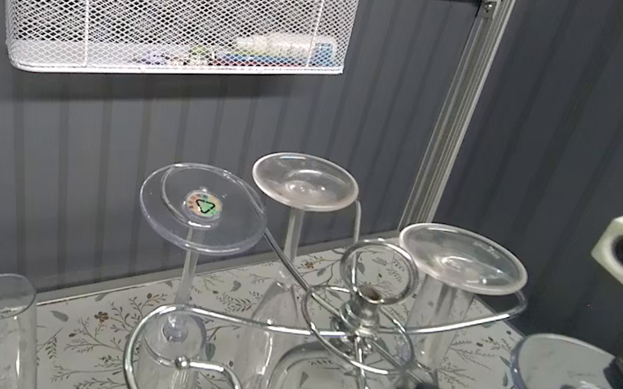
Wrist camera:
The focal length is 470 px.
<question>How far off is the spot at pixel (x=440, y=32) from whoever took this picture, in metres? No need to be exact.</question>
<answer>0.86 metres</answer>
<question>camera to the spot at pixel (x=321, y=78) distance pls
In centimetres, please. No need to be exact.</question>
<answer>76 centimetres</answer>
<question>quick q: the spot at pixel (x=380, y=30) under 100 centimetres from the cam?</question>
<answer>yes</answer>
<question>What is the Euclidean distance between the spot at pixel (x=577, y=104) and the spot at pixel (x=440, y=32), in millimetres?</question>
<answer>215 millimetres</answer>
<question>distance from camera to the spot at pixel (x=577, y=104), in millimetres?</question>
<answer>833 millimetres</answer>
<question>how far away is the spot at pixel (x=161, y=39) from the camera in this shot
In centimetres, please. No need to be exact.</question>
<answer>44 centimetres</answer>
